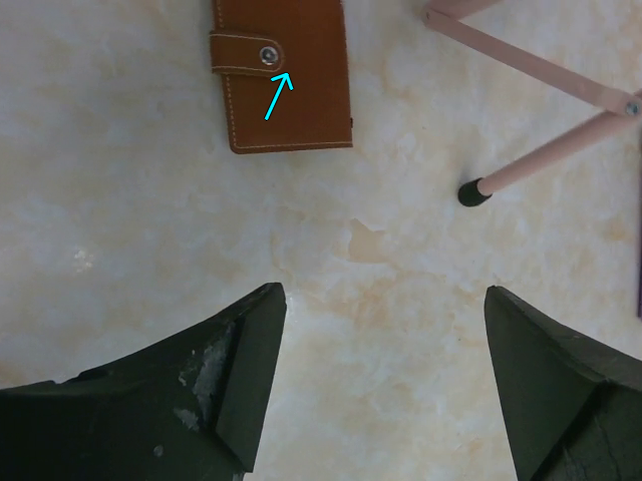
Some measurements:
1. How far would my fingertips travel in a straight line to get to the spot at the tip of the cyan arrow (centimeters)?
16.2 cm
